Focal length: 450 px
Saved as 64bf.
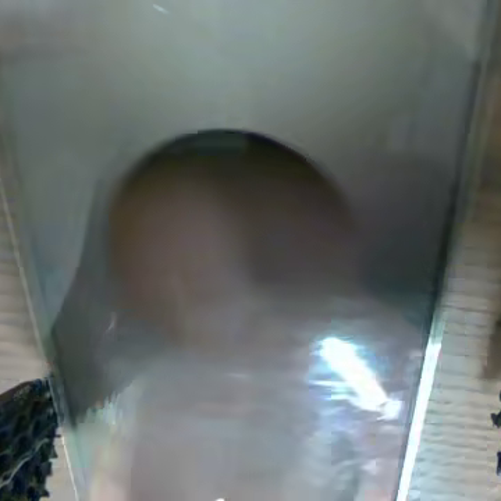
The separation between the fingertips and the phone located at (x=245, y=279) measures 3 centimeters.
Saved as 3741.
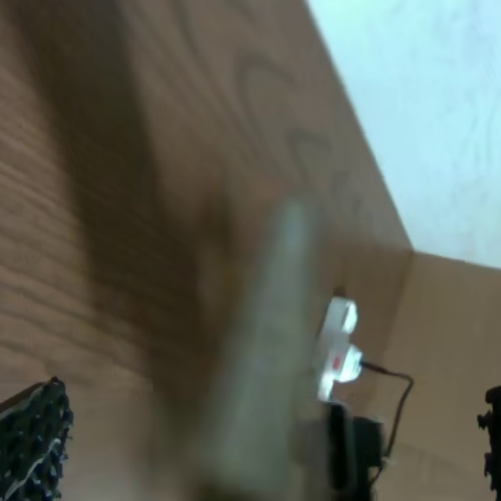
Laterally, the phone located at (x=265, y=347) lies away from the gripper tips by 3 centimeters left.
